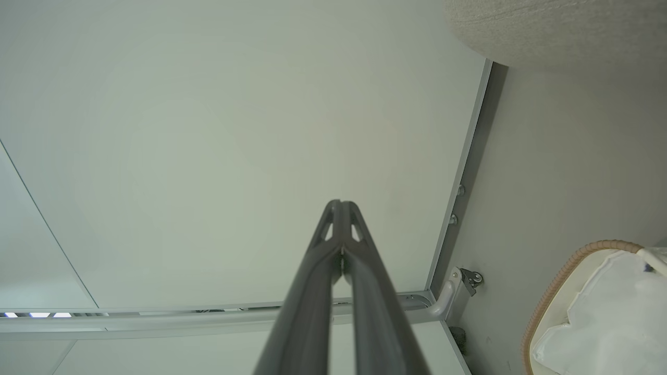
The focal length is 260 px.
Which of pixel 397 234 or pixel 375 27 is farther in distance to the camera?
pixel 397 234

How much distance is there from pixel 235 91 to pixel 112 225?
517 millimetres

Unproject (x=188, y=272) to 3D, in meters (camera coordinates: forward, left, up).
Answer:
(0.793, 0.452, -0.270)

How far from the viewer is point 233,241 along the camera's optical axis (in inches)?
29.61

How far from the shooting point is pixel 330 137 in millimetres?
643

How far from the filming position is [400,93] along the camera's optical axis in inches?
23.83

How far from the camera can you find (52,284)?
738mm

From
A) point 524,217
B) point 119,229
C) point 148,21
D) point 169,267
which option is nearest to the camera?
point 148,21

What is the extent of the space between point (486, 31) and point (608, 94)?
0.331 meters

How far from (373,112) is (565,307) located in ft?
1.658

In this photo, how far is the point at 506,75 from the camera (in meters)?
0.620

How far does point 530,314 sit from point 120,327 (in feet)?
3.668

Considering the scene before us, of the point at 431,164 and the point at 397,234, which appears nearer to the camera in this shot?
the point at 431,164

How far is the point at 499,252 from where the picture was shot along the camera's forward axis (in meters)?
0.660

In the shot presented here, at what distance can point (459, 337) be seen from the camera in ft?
2.646

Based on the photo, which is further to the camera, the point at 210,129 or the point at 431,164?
the point at 431,164

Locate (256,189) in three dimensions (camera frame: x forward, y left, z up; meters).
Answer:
(0.686, 0.206, -0.007)

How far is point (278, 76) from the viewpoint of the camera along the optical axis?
568 millimetres

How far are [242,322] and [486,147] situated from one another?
88.9 cm

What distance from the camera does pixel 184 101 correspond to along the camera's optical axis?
1.857 ft

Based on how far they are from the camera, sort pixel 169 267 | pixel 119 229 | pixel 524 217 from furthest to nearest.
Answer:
pixel 169 267, pixel 119 229, pixel 524 217

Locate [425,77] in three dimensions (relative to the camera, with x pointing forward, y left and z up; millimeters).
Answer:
(592, -216, 255)

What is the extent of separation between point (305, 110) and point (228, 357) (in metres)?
0.697
